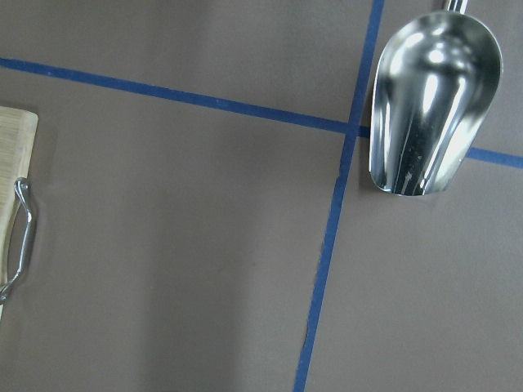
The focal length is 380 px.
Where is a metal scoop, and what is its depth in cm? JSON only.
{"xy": [440, 67], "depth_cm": 31.2}
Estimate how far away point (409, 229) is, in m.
0.342
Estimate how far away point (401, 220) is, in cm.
34.3
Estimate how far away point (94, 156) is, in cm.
35.5
